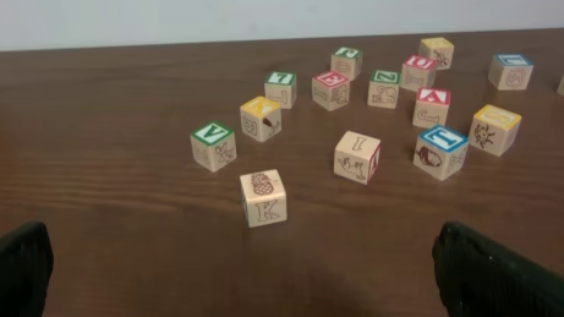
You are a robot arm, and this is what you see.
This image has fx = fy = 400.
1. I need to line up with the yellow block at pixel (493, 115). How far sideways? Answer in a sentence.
That's 8.9 inches right.
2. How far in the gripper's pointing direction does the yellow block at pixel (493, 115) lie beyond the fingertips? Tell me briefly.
Close to 9.5 inches.
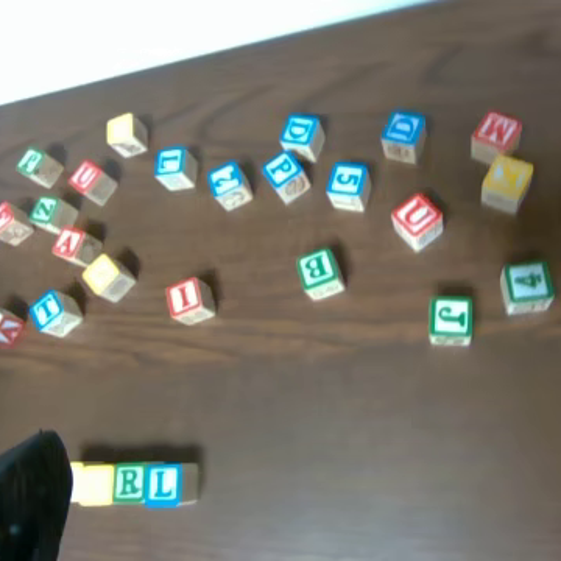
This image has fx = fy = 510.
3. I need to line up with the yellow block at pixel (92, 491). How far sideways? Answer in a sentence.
That's 6.9 inches left.
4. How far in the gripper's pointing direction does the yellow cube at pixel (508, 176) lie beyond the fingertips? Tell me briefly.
Close to 12.7 inches.
